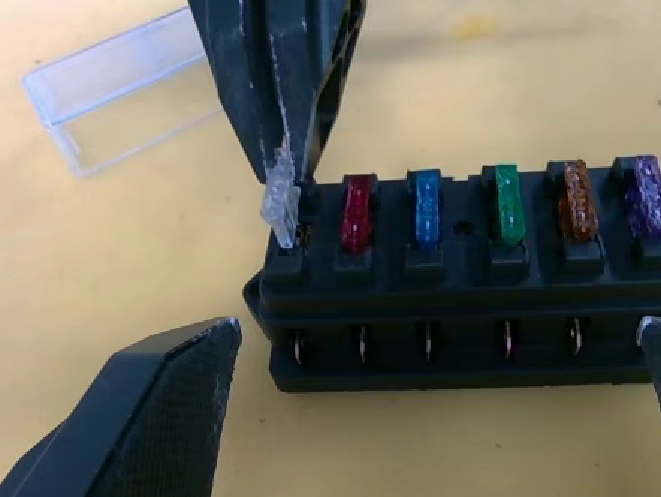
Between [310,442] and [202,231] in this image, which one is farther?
[202,231]

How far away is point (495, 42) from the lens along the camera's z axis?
23.1cm

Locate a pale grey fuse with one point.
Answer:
(278, 210)

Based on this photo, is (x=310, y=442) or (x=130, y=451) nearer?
(x=130, y=451)

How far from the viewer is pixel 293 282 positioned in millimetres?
132

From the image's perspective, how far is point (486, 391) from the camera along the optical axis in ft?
0.457

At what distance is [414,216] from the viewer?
0.135 meters

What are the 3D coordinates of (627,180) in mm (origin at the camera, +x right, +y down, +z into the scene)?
(69, -16, 132)

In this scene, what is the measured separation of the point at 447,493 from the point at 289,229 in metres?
0.068

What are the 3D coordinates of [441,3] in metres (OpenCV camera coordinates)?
(0.049, -0.106, 0.257)

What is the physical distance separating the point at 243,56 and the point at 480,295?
0.227ft

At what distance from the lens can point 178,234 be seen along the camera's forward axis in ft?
0.632

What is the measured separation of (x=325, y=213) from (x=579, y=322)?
65 millimetres

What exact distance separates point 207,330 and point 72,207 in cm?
14.0

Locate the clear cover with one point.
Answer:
(130,89)

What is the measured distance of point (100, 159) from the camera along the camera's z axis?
224 mm

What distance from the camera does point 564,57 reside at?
0.217 meters

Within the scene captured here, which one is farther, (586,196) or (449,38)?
(449,38)

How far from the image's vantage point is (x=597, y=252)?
0.120 metres
